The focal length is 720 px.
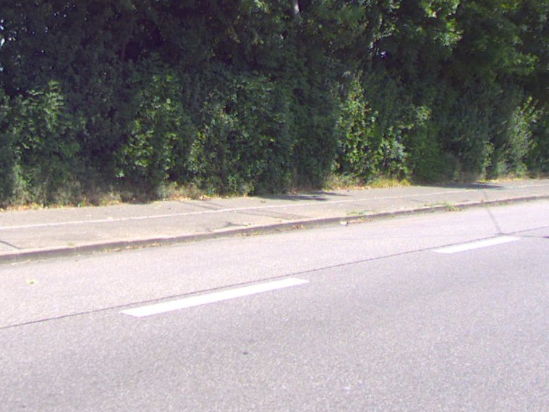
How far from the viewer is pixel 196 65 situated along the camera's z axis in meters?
17.6

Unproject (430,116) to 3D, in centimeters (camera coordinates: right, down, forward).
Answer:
(527, -305, 2697)

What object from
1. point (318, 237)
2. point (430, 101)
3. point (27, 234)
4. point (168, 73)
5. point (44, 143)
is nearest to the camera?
point (27, 234)

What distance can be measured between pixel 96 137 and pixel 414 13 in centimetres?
1300

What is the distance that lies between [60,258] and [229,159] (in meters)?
9.13

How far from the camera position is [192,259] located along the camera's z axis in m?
9.78

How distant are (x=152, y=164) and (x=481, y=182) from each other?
15.4 metres

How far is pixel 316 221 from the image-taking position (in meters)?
14.8

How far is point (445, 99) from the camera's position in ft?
91.3

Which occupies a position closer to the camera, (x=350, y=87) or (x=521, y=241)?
(x=521, y=241)

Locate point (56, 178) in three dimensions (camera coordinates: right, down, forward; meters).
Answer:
(-4.36, -0.50, 14.02)

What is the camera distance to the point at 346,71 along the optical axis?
22526 mm

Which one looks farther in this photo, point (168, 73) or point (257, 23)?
point (257, 23)

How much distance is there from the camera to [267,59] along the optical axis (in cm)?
1960

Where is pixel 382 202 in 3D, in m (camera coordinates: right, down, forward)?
(2.52, -0.11, 18.59)

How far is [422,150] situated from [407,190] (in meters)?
3.83

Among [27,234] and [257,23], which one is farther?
[257,23]

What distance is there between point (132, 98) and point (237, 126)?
11.8 feet

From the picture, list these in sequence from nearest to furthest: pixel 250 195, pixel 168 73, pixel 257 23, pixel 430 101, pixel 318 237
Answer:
pixel 318 237
pixel 168 73
pixel 250 195
pixel 257 23
pixel 430 101

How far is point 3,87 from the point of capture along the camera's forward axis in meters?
14.1

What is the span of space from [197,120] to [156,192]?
2.17 metres

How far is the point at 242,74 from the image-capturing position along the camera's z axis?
18622mm

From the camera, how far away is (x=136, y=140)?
15.6 m
